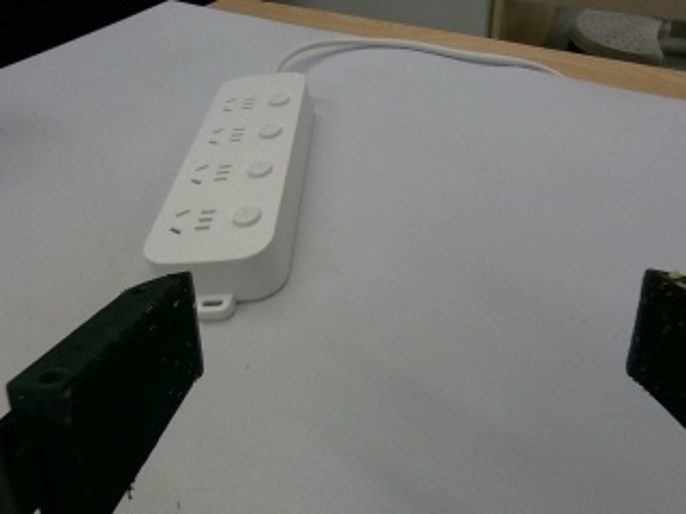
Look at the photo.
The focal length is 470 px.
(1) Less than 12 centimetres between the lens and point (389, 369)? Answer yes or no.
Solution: no
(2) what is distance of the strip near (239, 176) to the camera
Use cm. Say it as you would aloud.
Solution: twenty-seven centimetres
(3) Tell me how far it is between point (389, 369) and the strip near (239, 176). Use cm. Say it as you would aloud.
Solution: fourteen centimetres
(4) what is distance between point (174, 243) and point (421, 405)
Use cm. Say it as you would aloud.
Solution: fourteen centimetres
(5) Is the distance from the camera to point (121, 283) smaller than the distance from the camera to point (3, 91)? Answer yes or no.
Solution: yes
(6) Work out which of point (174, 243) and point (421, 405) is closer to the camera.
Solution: point (421, 405)
